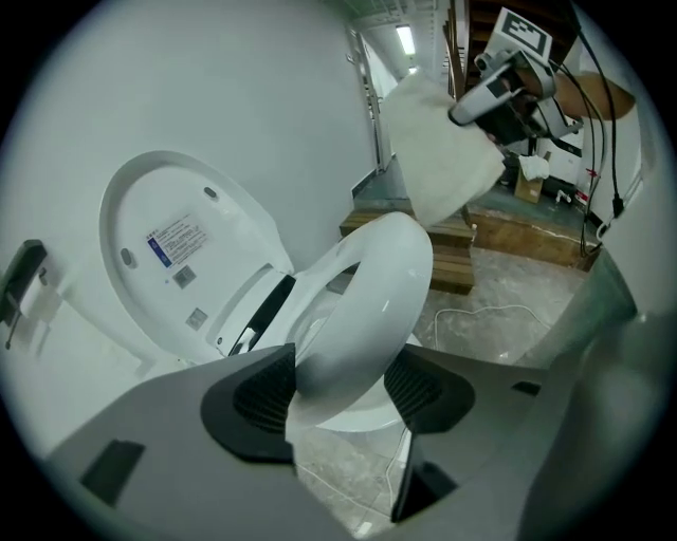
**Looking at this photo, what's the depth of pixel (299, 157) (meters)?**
It's about 0.800 m away.

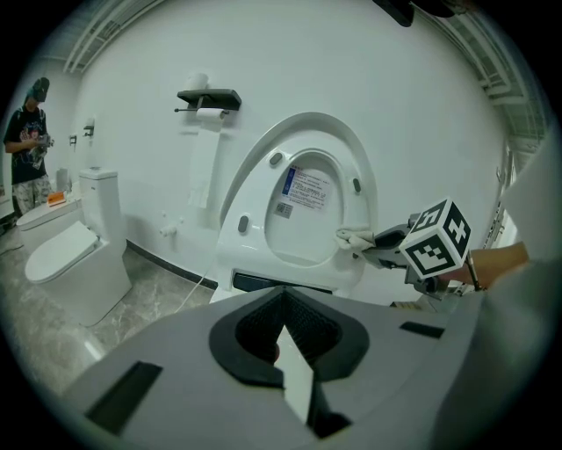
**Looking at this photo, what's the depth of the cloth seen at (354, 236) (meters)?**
It's about 0.252 m away.

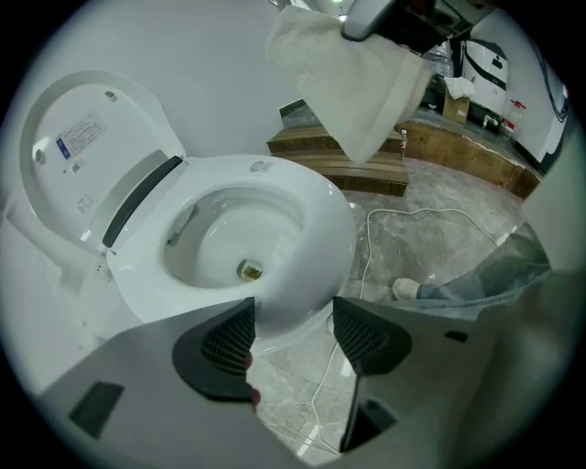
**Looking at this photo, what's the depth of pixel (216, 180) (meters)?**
It's about 0.275 m away.

